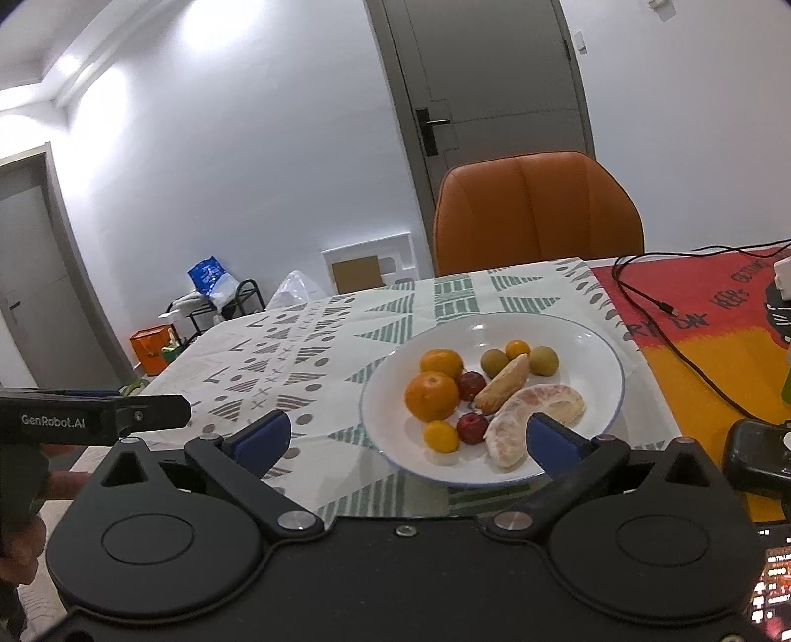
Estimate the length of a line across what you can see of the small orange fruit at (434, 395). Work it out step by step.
True size: about 4.4 cm
Opposite edges: (404, 401), (458, 391)
Size in pixels = sqrt((458 - 404)^2 + (401 - 391)^2) = 55 px
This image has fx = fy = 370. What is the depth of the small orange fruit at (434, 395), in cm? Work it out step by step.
Distance = focal length * true size / size in pixels = 370 * 4.4 / 55 = 29.6 cm
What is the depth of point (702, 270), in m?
0.418
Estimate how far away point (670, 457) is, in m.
0.068
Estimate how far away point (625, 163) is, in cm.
119.0
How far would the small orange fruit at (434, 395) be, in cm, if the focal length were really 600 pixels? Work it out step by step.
Distance = focal length * true size / size in pixels = 600 * 4.4 / 55 = 48.0 cm
